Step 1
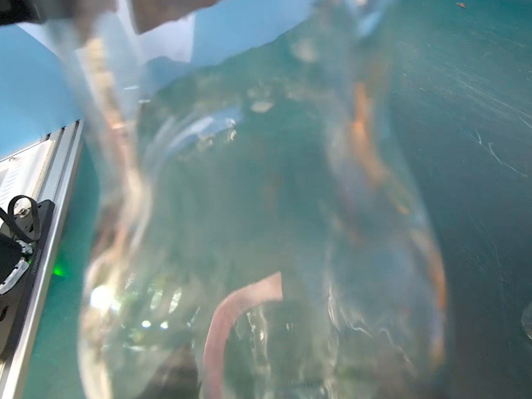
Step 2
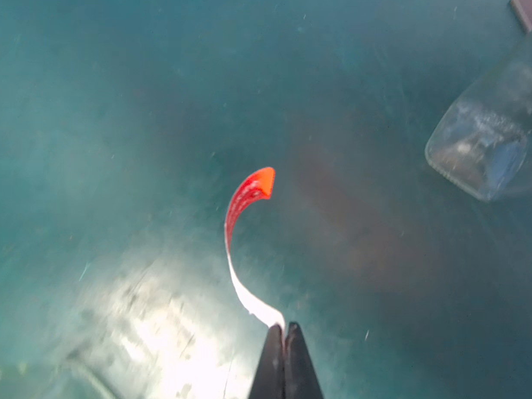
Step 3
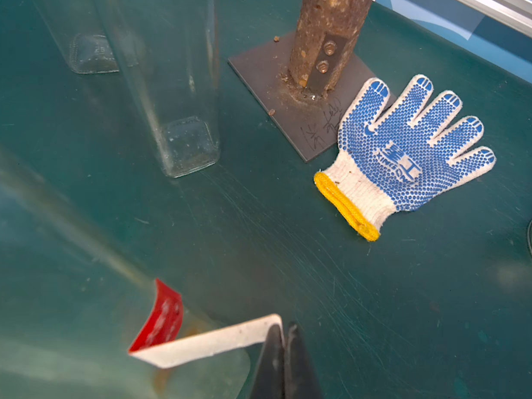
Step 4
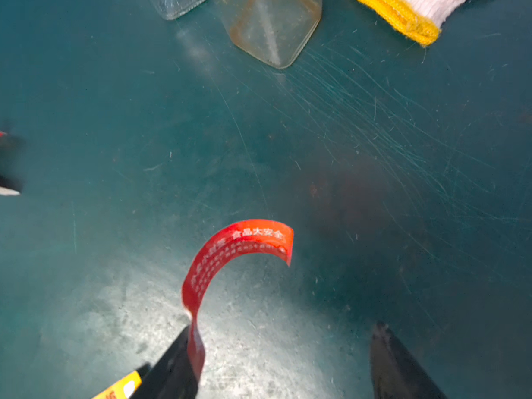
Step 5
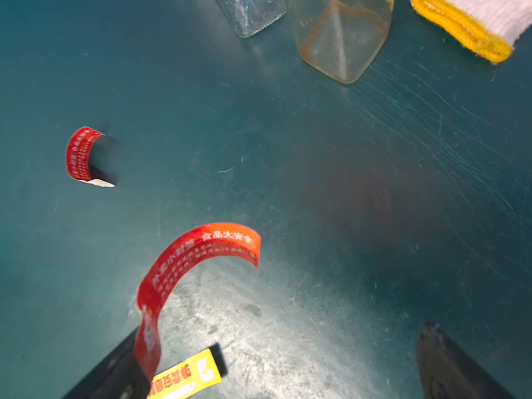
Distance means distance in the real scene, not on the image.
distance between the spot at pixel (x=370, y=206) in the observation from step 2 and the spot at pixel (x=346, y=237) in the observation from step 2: 25 mm
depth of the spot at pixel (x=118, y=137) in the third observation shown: 273 mm
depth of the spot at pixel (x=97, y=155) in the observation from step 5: 270 mm
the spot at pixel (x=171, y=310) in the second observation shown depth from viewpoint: 188 mm
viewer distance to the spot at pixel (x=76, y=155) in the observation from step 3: 261 mm
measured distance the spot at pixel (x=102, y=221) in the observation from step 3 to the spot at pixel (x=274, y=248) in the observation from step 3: 144 mm
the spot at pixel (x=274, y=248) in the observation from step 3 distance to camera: 255 mm
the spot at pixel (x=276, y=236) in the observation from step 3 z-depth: 259 mm
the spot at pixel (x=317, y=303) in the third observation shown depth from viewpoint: 244 mm
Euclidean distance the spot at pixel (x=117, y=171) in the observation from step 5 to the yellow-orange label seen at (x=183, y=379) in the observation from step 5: 165 mm
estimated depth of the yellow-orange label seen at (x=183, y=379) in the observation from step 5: 214 mm
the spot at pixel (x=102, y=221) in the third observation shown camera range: 244 mm
